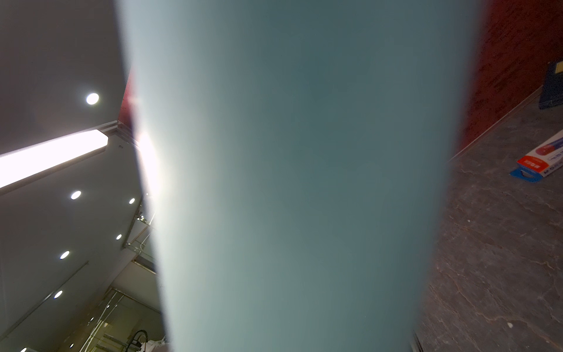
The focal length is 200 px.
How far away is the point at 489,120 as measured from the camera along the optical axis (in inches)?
22.14

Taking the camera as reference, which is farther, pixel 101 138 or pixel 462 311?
pixel 101 138

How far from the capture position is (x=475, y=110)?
0.558m

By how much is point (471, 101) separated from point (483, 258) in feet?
1.327

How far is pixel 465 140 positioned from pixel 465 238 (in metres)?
0.318

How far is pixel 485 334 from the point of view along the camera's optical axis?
1.088ft

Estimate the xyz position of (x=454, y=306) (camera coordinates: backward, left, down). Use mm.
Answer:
(-386, -346, 244)

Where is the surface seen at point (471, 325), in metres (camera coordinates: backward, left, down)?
(-0.352, -0.345, 0.255)

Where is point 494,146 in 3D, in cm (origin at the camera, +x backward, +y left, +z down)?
(-48.6, -53.5, -6.0)

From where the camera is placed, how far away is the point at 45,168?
1.545 ft

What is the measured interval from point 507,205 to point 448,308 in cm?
22.9

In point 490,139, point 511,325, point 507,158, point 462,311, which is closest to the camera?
point 511,325

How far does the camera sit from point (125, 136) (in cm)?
70.5

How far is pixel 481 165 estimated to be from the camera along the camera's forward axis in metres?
0.486

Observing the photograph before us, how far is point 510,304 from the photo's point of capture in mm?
327

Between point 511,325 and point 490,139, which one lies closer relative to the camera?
point 511,325

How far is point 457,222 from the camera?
462mm

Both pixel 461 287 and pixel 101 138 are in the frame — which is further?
pixel 101 138

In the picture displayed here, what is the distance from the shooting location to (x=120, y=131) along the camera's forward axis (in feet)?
2.286

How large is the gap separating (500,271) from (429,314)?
151mm

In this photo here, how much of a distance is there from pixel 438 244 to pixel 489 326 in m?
0.164

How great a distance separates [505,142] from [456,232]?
237mm

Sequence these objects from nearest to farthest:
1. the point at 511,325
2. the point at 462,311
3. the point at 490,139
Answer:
the point at 511,325 < the point at 462,311 < the point at 490,139
